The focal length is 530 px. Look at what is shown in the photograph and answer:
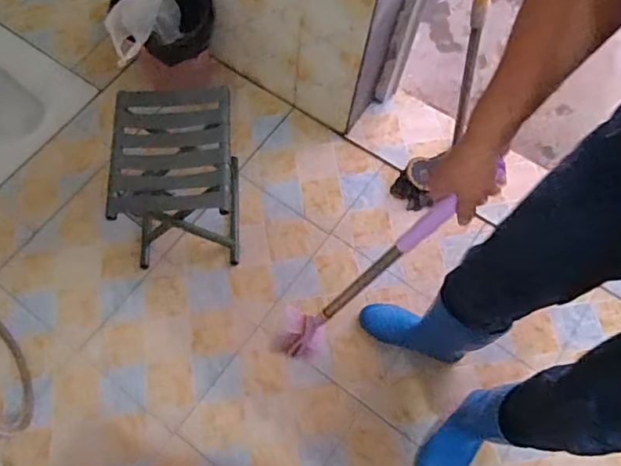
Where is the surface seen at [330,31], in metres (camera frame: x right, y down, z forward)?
(0.038, -0.436, 1.156)

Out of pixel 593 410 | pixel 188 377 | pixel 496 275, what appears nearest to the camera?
pixel 593 410

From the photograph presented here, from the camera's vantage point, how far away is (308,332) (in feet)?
2.75

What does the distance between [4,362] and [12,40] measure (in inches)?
35.45

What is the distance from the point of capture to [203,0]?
127.5cm

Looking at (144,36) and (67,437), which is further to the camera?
(144,36)

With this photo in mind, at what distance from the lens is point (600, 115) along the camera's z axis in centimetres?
143.3

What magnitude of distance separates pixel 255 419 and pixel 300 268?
14.24 inches

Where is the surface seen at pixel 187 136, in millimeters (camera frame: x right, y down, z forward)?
(-256, -198, 1073)

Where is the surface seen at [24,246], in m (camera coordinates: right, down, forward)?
(-0.695, 0.032, 1.227)

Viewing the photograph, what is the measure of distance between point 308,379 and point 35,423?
0.58 m

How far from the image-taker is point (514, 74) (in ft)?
1.60

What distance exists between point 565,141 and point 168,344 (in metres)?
1.15

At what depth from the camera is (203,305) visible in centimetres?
121.5

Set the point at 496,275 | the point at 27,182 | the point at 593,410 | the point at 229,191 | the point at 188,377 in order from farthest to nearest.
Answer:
the point at 27,182 > the point at 188,377 > the point at 229,191 > the point at 496,275 > the point at 593,410

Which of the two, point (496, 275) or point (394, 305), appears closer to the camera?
point (496, 275)

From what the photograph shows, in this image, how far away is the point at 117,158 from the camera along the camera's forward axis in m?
1.02

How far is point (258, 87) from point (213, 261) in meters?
0.53

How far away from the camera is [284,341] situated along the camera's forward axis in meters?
0.85

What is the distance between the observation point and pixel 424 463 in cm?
110.9

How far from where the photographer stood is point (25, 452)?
102.4 cm

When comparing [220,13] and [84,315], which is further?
[220,13]

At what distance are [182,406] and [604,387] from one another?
2.641ft
